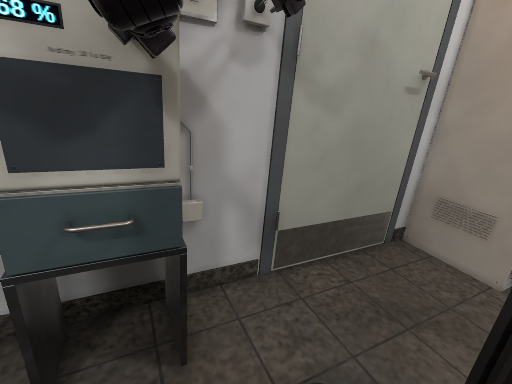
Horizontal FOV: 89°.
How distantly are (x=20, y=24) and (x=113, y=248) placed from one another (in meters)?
0.451

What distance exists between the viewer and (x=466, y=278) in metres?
1.445

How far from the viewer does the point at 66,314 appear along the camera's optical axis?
3.095 feet

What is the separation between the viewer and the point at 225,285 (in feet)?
4.019

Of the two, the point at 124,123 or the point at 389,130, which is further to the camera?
the point at 389,130

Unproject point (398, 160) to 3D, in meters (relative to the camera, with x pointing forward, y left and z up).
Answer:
(1.509, -0.820, 0.181)

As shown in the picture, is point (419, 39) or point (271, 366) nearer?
point (271, 366)

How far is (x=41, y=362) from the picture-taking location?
66.5 centimetres

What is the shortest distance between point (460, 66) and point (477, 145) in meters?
0.444

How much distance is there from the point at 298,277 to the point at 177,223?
856mm

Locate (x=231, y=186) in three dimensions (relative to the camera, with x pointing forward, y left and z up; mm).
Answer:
(1084, 101, 23)

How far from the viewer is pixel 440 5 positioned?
1.256 meters

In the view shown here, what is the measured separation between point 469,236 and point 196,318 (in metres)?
1.504

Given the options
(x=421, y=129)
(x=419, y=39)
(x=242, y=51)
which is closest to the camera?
(x=242, y=51)

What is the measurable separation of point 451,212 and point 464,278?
1.203ft

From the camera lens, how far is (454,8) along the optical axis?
4.270 feet

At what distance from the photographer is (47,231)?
541 mm

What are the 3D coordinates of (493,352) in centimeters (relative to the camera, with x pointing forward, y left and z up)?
(25.7, -23.3, -15.7)

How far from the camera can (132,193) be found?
59.2cm

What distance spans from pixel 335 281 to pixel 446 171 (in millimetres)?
938

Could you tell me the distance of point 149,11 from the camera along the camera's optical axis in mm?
246

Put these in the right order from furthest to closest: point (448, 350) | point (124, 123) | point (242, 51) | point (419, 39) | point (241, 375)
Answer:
1. point (419, 39)
2. point (448, 350)
3. point (242, 51)
4. point (241, 375)
5. point (124, 123)
